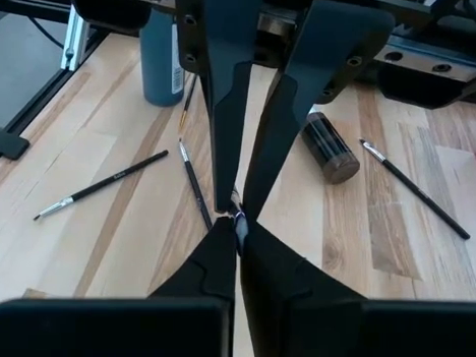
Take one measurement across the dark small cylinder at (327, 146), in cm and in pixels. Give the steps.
Actual size ≈ 3.1 cm
Edges: (314, 156), (341, 138)
Size in pixels = sqrt((341 - 314)^2 + (156 - 138)^2) = 32 px
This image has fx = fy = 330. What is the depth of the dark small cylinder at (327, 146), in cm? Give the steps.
Depth = focal length * actual size / size in pixels = 330 * 3.1 / 32 = 32.0 cm
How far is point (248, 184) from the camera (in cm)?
11.8
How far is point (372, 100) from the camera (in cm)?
43.4
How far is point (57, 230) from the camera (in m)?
0.28
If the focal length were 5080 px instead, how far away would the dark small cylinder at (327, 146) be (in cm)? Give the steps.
Depth = focal length * actual size / size in pixels = 5080 * 3.1 / 32 = 492.1 cm
